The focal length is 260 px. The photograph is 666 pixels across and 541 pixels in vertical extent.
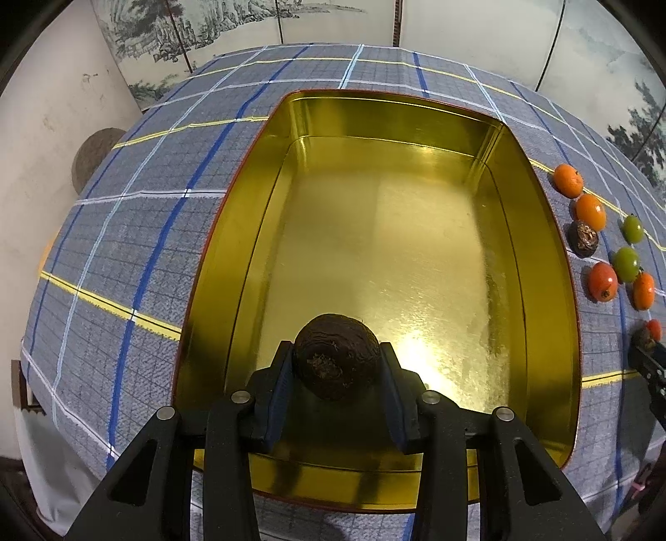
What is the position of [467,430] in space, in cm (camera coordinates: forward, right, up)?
(6.0, 4.0, -4.5)

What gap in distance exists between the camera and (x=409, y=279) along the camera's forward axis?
5.74 inches

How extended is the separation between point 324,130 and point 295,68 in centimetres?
22.6

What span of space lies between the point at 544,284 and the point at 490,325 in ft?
0.139

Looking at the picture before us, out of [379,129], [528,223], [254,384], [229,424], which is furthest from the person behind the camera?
[379,129]

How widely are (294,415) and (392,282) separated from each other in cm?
9.1

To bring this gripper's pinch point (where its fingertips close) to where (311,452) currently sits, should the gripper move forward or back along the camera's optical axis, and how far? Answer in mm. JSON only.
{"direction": "back", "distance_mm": 21}

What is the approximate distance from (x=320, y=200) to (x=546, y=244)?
0.149m

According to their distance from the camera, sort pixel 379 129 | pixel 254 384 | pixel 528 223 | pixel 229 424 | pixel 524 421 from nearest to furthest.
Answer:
pixel 229 424, pixel 254 384, pixel 524 421, pixel 528 223, pixel 379 129

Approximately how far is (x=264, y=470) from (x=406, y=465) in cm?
7.4

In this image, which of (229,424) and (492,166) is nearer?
(229,424)

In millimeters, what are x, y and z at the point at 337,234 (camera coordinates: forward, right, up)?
(158, 3, 29)

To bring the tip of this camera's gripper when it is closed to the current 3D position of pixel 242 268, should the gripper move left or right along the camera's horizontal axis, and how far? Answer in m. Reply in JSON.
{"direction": "left", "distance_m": 0.052}

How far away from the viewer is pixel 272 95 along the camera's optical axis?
245 millimetres

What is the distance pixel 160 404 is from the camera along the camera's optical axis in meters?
0.120

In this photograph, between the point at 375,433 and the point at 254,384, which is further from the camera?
the point at 375,433

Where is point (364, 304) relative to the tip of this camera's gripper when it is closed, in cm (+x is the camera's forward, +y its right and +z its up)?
(1.1, 1.7, 2.2)

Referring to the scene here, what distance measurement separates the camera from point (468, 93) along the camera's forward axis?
251 mm

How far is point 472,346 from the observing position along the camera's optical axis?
0.129 m

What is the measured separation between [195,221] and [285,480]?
0.183m

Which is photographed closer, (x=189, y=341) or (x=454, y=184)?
(x=189, y=341)

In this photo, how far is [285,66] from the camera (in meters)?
0.291

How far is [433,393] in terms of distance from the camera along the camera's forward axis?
7.4 cm

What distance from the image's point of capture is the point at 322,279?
0.147 meters

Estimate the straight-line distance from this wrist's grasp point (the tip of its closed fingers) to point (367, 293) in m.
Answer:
0.036

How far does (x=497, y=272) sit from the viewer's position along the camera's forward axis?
0.145 metres

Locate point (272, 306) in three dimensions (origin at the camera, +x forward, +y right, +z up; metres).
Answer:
(0.141, -0.035, -0.014)
